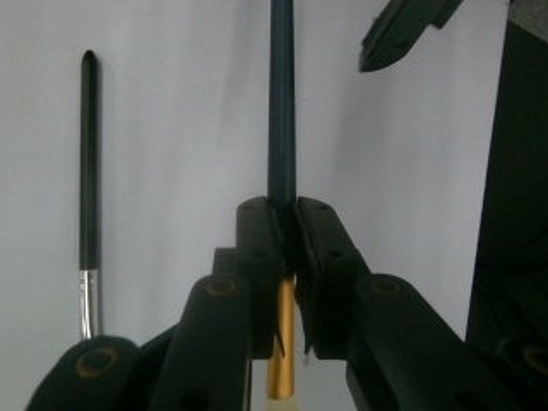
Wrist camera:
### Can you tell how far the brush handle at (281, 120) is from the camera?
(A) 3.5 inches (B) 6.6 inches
A

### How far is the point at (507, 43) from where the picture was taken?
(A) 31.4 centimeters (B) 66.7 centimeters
A

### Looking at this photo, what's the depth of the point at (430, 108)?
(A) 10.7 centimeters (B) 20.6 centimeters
B

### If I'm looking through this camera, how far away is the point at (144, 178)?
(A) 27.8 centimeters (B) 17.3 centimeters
B

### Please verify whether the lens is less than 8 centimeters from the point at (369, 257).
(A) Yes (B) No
B

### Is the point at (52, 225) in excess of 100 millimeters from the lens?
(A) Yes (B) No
A

